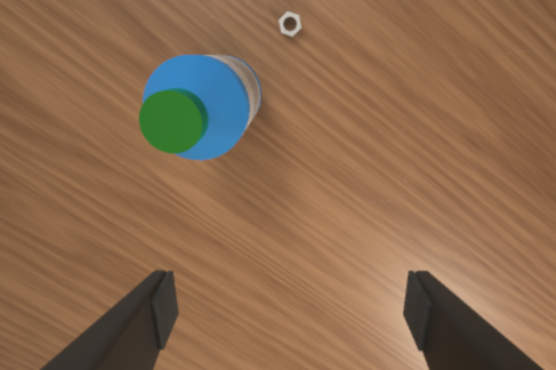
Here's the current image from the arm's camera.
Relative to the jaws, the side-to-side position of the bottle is 2 inches left.
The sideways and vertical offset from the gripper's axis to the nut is 0 inches right and 4 inches up.
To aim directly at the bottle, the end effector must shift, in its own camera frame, up.
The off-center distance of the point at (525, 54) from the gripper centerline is 7 inches right.
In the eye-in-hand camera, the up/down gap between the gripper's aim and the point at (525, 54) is 3 inches up.
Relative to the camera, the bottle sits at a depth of 6 inches.
